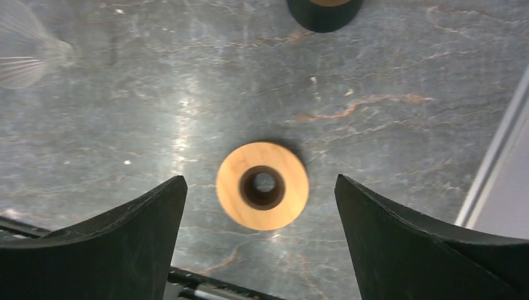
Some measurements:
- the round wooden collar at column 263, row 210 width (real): 4.7 inches.
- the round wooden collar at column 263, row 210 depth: 14.0 inches.
